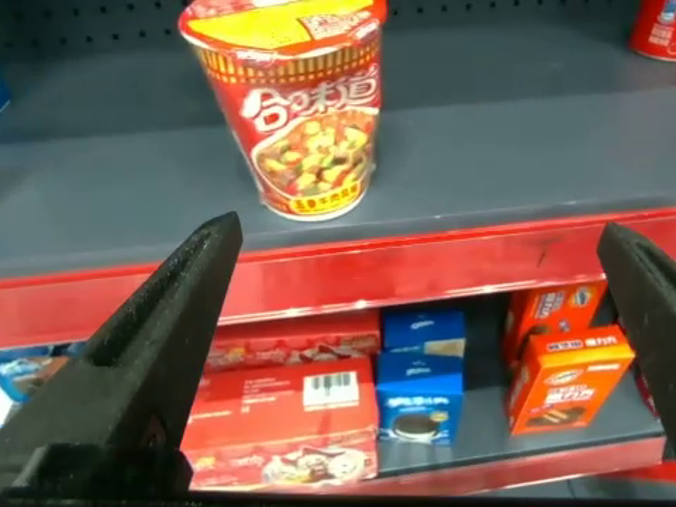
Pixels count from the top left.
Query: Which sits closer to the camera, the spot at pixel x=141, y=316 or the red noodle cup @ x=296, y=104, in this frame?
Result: the spot at pixel x=141, y=316
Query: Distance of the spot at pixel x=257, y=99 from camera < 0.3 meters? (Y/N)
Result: Y
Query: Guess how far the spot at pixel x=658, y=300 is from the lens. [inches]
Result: 3.5 inches
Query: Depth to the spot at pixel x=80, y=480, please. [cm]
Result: 6.5 centimeters
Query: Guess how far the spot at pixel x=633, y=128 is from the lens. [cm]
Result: 31.6 centimeters
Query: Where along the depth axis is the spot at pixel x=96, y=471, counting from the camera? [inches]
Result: 2.6 inches
